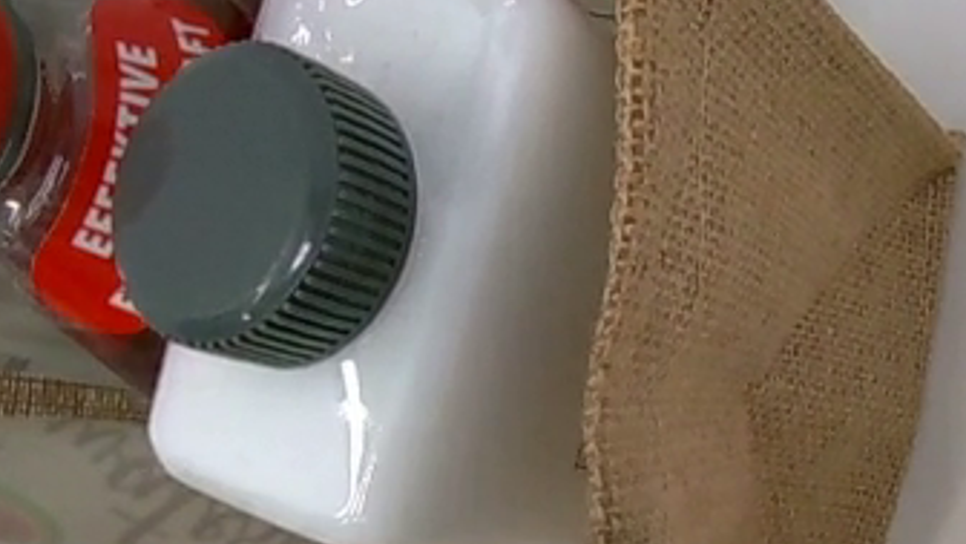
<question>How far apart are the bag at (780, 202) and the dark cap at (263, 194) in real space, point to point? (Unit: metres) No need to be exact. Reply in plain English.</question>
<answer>The Euclidean distance from the bag at (780, 202) to the dark cap at (263, 194) measures 0.09 metres.</answer>
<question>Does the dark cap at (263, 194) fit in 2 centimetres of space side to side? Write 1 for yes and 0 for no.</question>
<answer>0</answer>
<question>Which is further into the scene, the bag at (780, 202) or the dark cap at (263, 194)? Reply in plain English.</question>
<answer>Out of the bag at (780, 202) and the dark cap at (263, 194), the one further from the camera is the bag.</answer>
